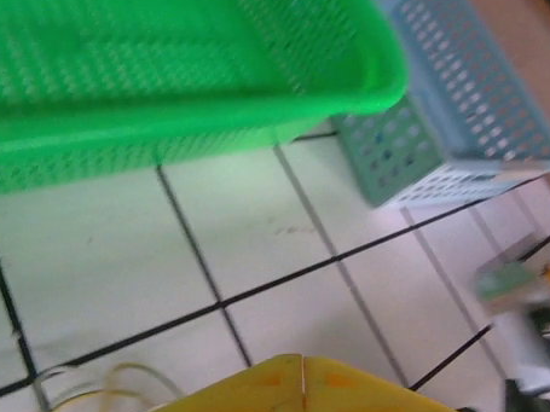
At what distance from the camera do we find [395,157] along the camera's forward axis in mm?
355

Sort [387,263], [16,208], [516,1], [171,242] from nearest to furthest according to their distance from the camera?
[16,208], [171,242], [387,263], [516,1]

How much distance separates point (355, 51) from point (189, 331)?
222mm

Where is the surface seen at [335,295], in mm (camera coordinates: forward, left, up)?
(320, -41, -60)

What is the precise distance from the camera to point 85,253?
0.25m

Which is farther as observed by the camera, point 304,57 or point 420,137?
point 304,57

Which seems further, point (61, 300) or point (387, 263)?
point (387, 263)

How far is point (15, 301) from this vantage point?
0.726 ft

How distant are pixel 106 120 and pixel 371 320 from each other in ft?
0.74

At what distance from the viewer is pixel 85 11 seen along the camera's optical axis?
326 millimetres

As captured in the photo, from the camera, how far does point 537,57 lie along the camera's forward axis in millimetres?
631

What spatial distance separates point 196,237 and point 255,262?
41 millimetres

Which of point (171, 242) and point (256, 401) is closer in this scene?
point (256, 401)

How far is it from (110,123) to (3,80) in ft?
0.45

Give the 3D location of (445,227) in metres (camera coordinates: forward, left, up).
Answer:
(0.425, -0.153, -0.020)

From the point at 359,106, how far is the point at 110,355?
18.4cm

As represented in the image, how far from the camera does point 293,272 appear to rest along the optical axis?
1.024 feet

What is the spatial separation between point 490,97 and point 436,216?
164 mm

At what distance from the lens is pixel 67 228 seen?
250 mm

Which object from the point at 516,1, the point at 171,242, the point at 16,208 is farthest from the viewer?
the point at 516,1

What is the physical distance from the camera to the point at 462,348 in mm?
358

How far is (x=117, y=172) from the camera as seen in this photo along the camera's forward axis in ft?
0.92

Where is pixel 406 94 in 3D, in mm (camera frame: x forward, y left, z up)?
(336, -93, 79)
